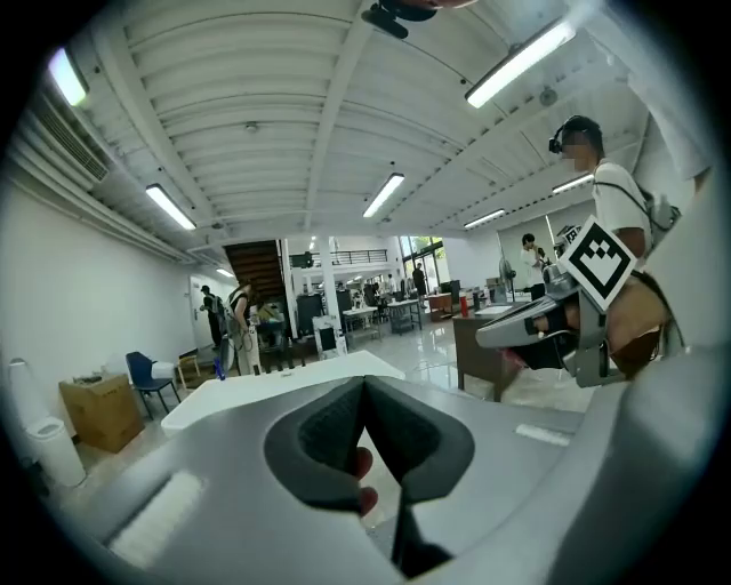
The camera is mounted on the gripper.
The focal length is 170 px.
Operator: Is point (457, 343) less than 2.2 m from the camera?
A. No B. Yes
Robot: B.
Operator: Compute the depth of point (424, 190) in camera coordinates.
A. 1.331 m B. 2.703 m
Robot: B.
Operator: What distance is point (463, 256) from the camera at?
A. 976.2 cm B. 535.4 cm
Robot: B.
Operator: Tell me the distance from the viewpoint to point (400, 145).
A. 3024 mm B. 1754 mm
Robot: B.
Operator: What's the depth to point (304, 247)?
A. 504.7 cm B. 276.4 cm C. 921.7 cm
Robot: A.
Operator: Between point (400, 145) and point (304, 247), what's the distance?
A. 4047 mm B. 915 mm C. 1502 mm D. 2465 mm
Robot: A.
